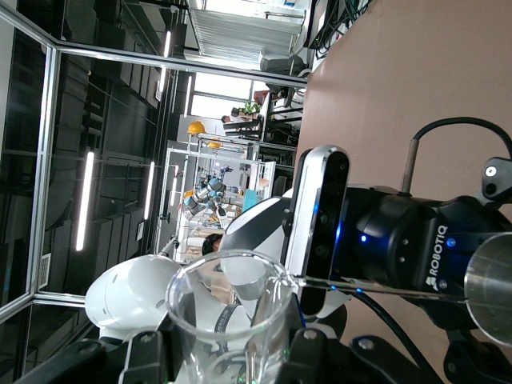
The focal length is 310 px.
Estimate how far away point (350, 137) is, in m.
0.797
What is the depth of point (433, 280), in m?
0.196
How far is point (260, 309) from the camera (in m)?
0.154
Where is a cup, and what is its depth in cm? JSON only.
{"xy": [228, 299], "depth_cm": 15.7}
